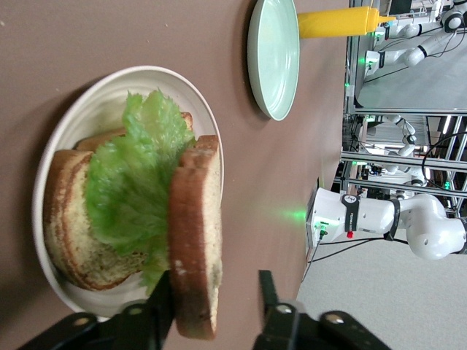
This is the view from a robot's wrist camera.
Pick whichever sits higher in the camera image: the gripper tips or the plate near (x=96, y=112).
the plate near (x=96, y=112)
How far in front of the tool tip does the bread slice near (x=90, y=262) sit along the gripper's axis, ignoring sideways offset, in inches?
about 0.7 in
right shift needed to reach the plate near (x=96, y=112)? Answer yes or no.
no
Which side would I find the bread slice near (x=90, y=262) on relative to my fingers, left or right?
left
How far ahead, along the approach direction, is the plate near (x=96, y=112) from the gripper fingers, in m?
about 0.036 m
